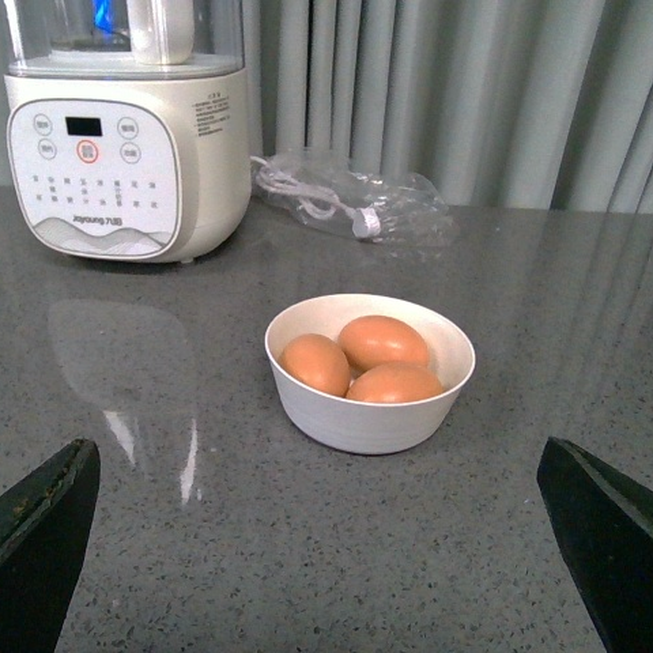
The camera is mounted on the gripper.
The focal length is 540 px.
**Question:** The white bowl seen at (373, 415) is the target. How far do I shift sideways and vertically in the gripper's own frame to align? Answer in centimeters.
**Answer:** It's 4.5 cm to the right and 10.1 cm down in the gripper's frame.

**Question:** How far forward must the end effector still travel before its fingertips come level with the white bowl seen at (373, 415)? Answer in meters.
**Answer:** About 0.138 m, forward only.

